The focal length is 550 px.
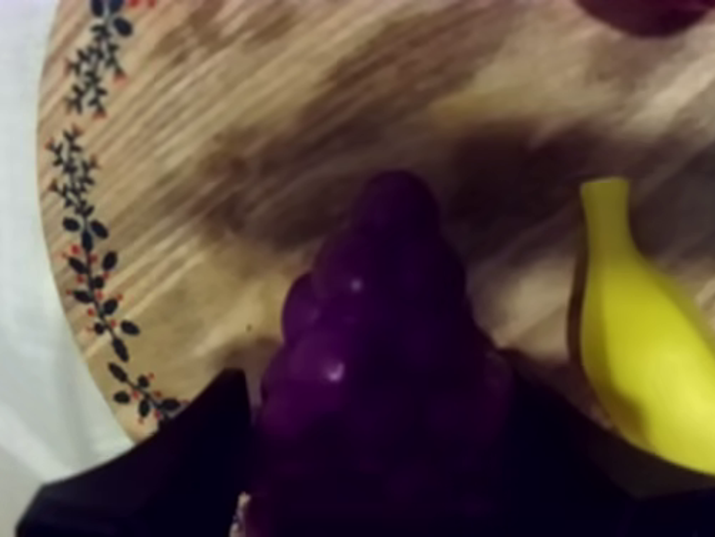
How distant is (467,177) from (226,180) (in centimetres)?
7.0

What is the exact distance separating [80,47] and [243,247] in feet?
0.282

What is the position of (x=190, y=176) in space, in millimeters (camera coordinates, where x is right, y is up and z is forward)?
(-51, 28, 161)

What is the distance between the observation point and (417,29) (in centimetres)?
13.5

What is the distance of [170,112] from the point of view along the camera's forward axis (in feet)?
0.511

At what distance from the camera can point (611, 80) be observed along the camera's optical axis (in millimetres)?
126

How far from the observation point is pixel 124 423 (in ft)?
0.627

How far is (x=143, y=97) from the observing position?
0.508 ft

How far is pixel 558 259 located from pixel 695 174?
4.5 cm

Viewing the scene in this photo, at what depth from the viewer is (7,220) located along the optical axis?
0.642 ft

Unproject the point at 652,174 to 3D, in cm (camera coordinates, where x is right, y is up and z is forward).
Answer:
(7.8, 2.5, 12.9)

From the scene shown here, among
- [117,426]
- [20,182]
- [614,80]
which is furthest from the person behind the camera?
[117,426]

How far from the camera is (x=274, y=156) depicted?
15.5 cm

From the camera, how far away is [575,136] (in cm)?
13.2

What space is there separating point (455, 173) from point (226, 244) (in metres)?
0.072

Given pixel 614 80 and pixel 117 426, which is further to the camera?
pixel 117 426

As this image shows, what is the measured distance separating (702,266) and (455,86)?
8.4 cm

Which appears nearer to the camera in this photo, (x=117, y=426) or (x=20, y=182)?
(x=20, y=182)

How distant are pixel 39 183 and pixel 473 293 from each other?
0.151m

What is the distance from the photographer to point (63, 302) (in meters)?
0.182

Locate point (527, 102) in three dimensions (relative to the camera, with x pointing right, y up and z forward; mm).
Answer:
(44, 43, 133)

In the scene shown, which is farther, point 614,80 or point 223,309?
point 223,309

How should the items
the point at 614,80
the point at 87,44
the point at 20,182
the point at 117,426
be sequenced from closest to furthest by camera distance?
the point at 614,80
the point at 87,44
the point at 20,182
the point at 117,426
